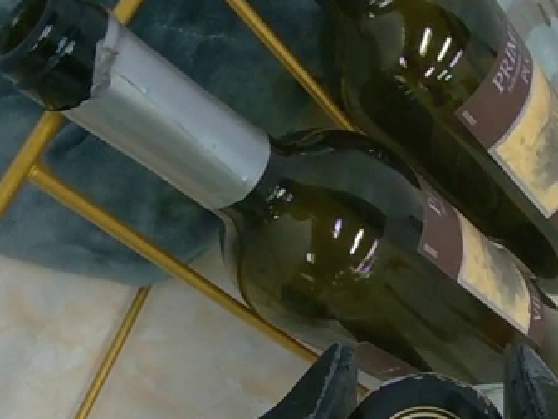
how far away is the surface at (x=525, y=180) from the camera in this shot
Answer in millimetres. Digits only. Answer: 289
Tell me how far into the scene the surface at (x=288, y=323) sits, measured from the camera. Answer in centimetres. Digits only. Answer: 24.6
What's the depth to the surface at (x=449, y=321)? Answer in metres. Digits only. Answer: 0.248
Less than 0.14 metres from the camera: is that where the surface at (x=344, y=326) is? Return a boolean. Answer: false
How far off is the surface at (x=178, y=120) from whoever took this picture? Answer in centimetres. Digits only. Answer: 20.5
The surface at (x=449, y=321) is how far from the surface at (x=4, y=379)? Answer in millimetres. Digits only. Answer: 228
